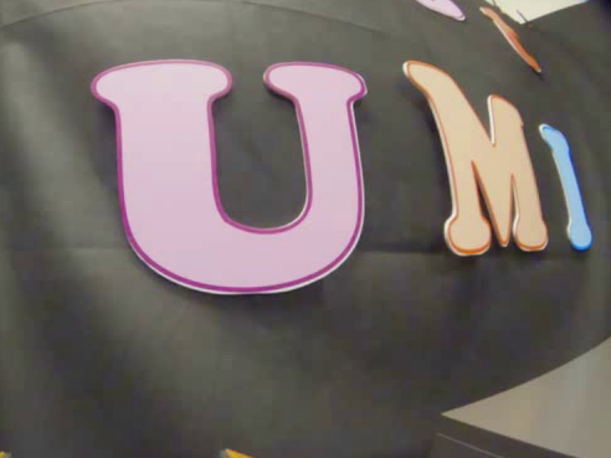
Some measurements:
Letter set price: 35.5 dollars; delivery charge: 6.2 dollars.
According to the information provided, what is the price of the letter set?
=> The price of the letter set is 35.5 dollars.
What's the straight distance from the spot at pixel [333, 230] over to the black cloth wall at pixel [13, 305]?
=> They're about 0.328 m apart.
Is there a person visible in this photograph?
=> No, no person is visible.
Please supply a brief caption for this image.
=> Colourful cut-out letters on a dark backdrop
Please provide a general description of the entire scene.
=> Several colourful cut-out letters are displayed on a dark, fabric-like surface. A purple U, a tan M and a blue letter resembling an I are visible, and parts of other coloured shapes appear near the top right. A greyish area is visible in the lower right corner.
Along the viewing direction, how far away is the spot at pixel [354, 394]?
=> Depth: 0.412 m.
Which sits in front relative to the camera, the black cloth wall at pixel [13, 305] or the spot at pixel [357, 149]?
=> The nearer one is the black cloth wall at pixel [13, 305].
